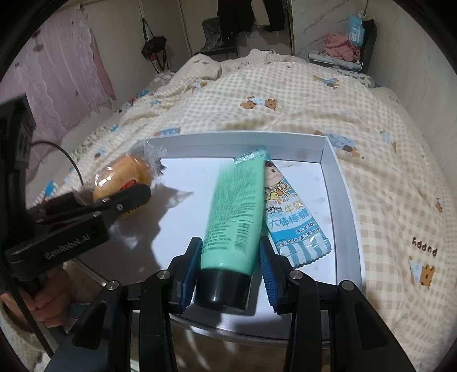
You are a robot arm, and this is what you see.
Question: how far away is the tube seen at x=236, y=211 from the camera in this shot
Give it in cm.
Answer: Its depth is about 12cm.

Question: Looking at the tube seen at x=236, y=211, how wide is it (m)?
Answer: roughly 0.04m

